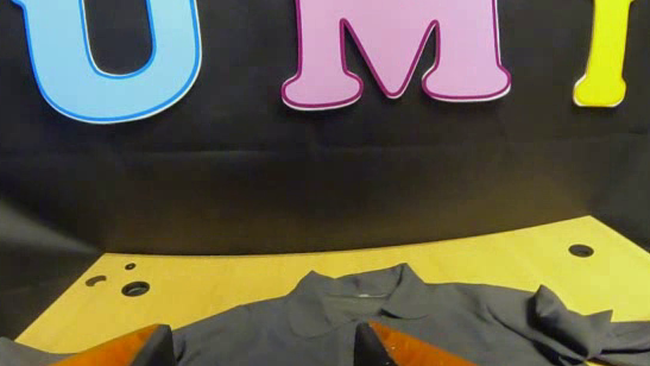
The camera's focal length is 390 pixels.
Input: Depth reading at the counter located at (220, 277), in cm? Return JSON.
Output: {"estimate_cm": 65.3}
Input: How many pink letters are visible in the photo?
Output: There is one pink letter visible.
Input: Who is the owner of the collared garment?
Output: The photo cannot show that.
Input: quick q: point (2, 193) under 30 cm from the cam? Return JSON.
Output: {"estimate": false}
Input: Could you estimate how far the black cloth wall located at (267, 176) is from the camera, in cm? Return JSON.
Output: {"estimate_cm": 60.9}
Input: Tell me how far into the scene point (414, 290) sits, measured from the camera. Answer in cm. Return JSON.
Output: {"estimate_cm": 57.3}
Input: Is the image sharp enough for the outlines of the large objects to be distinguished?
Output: Yes, the outlines of the large objects are clearly distinguishable.
